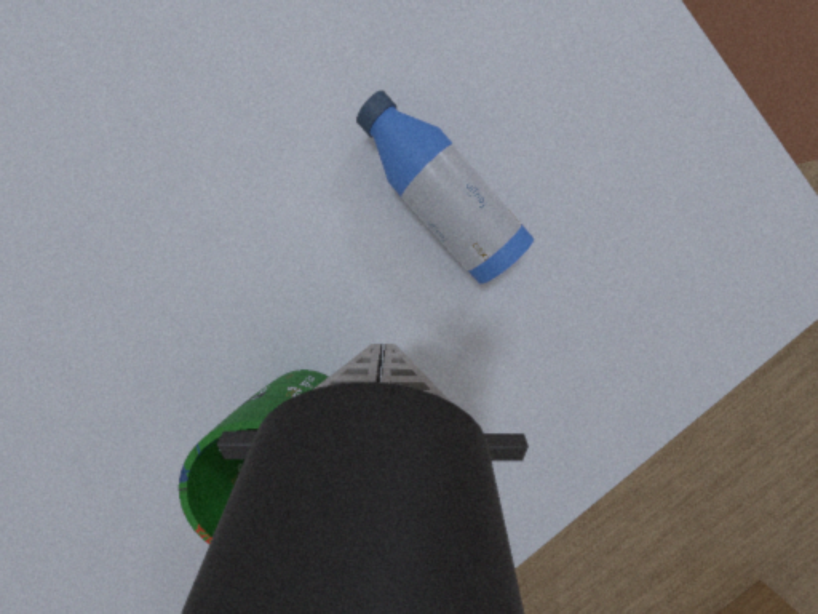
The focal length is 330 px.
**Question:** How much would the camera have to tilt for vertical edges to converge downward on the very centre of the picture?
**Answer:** 8°.

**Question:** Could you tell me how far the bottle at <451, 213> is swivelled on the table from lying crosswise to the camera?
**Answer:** 47°.

